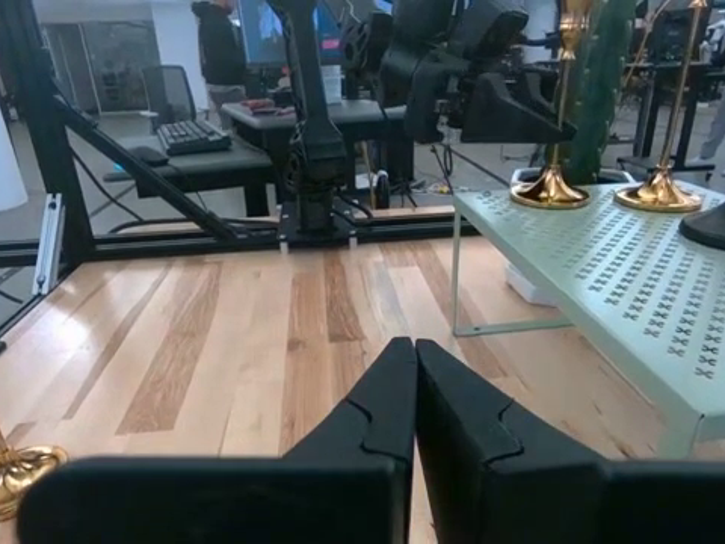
Depth to the spot at 73,44, please. Give it in centimeters.
Answer:
403.1 centimetres
Camera-to-spot at 715,163 range? Give it in centimeters.
Answer:
389.4 centimetres
Give the depth of the spot at 461,83 relative to the camera. Give it in centimeters.
Answer:
39.2 centimetres
How far is the spot at 479,103 from me, looking through this camera? Give it in centimeters.
Answer:
39.1 centimetres
Note to self: check how much farther the spot at 340,306 is from the camera than the spot at 517,118. Give it in centimeters.
Answer:
20.0 centimetres
In this picture, how far from the camera is the spot at 462,91? Give it in centimeters.
Answer:
39.2 centimetres
